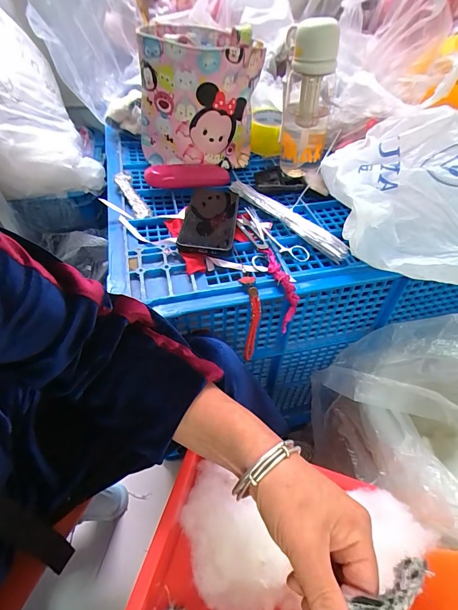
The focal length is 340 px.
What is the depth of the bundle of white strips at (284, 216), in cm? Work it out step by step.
Opposite edges: (235, 181), (345, 256)
Actual size ≈ 21.2 cm
Size in pixels = √((345 − 235)² + (256 − 181)²) = 133 px
Depth = focal length × actual size / size in pixels = 340 × 21.2 / 133 = 54.2 cm
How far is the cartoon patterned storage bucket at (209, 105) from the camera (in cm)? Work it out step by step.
Opposite edges: (200, 26), (200, 164)
Actual size ≈ 24.9 cm
Size in pixels = 164 − 26 = 138 px
Depth = focal length × actual size / size in pixels = 340 × 24.9 / 138 = 61.3 cm
